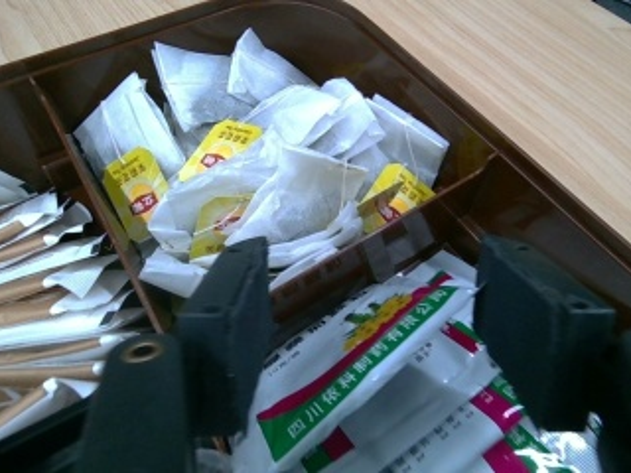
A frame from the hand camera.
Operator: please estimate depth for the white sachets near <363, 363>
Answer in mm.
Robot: Approximately 128mm.
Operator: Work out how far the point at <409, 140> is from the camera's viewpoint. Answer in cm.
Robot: Approximately 17.0cm.
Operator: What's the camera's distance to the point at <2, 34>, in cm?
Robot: Approximately 26.9cm.
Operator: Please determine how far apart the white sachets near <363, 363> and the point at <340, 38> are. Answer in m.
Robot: Approximately 0.141m.
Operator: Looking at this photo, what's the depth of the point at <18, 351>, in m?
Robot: Approximately 0.119m.
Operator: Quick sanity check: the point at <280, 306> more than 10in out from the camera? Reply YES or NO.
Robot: NO.
